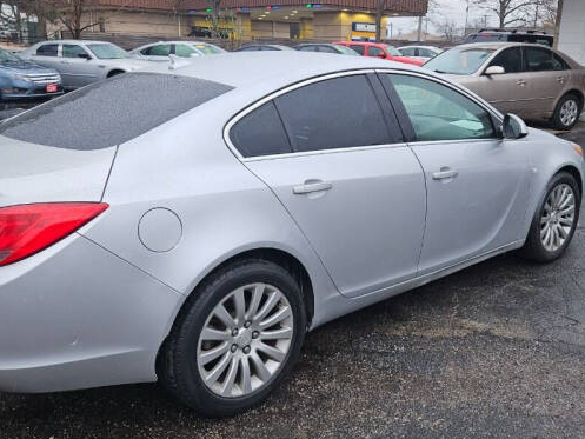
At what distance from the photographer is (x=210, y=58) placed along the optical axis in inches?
146

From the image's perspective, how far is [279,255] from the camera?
2.86 m

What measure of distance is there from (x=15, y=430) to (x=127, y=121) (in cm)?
142

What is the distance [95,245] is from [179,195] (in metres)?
0.38

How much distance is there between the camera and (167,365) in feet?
8.54

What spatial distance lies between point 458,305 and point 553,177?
1.30 metres

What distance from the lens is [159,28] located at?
1754 inches

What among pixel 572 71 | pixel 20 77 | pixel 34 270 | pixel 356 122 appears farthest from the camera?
pixel 20 77

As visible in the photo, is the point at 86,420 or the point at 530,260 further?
the point at 530,260

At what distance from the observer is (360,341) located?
346 centimetres

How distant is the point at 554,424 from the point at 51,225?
2.25m

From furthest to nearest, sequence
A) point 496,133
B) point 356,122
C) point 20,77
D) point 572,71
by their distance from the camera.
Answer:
point 20,77
point 572,71
point 496,133
point 356,122

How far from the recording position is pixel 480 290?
4.09 metres

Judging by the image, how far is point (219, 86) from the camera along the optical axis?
119 inches

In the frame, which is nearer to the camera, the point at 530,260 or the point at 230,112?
the point at 230,112

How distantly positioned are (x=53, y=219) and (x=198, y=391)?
92 cm

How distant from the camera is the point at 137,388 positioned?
3081 millimetres

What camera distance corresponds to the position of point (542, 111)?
10.7m

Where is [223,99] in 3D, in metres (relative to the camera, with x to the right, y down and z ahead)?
(-0.32, -0.56, 2.89)

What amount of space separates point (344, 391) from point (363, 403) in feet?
0.45

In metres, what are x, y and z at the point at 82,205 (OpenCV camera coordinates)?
(-0.77, -0.05, 2.37)

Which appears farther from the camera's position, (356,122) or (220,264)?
(356,122)

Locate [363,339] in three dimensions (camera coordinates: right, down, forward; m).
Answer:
(0.41, 0.69, 3.48)
